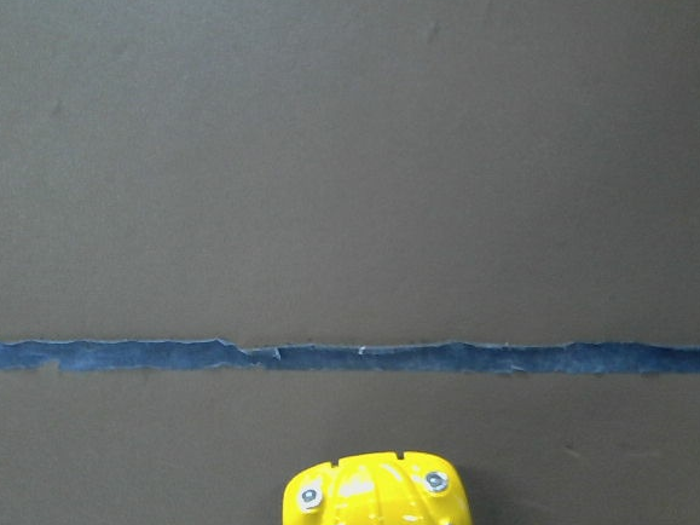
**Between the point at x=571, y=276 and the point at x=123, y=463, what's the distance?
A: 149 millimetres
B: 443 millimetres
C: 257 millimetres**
A: 149 millimetres

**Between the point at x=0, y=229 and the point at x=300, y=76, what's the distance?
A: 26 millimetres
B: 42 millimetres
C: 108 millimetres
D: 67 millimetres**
C: 108 millimetres

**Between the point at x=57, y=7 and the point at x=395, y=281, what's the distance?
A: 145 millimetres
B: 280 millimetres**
A: 145 millimetres

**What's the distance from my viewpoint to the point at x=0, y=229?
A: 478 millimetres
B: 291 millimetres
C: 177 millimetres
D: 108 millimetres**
C: 177 millimetres

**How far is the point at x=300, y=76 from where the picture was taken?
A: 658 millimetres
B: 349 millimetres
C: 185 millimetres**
C: 185 millimetres

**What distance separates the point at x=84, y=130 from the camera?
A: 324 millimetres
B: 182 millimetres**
B: 182 millimetres

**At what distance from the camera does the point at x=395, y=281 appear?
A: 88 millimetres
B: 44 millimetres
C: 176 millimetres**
C: 176 millimetres

